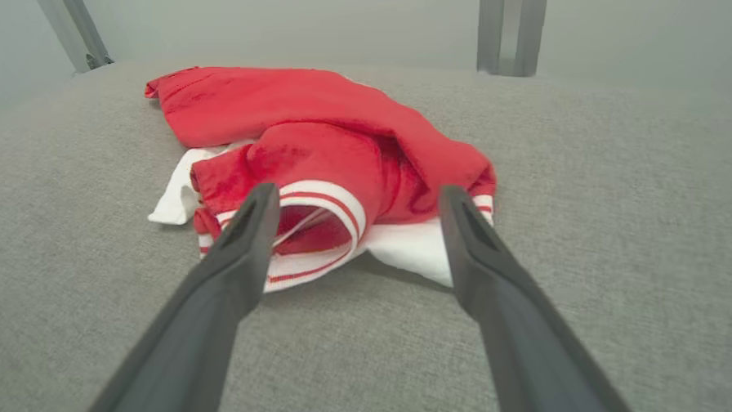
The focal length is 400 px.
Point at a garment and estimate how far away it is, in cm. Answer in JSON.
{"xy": [302, 129], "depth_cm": 22.2}
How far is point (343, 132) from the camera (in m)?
0.220
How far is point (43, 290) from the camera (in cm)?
24.0
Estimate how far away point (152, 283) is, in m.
0.228
